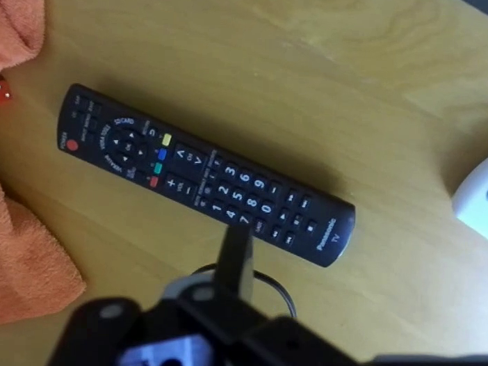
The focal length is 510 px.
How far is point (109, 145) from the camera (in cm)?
34.7
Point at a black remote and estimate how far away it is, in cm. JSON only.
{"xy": [297, 218], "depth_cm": 33.8}
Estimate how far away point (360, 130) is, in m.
0.339
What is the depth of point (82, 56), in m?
0.356
